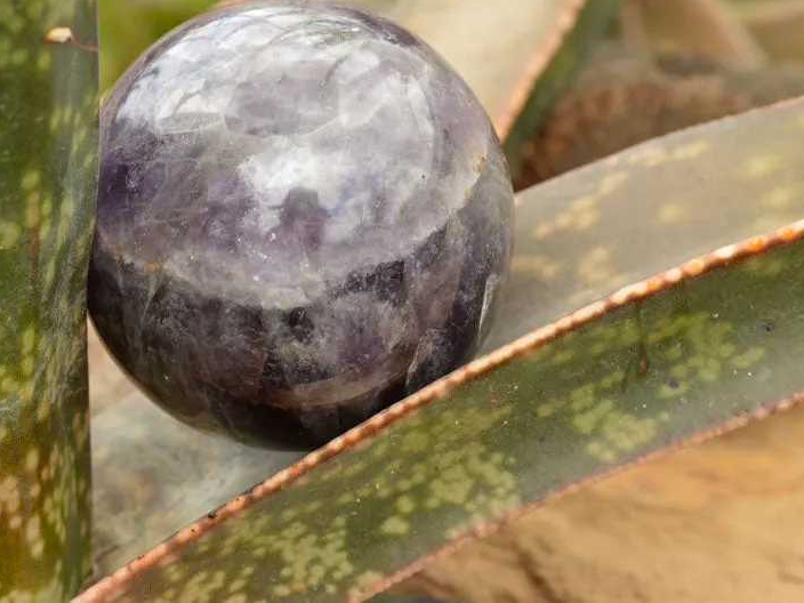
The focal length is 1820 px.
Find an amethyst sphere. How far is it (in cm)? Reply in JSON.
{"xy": [296, 219], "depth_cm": 22.1}
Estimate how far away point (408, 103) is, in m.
0.227
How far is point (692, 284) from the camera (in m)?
0.225
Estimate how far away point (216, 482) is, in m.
0.245
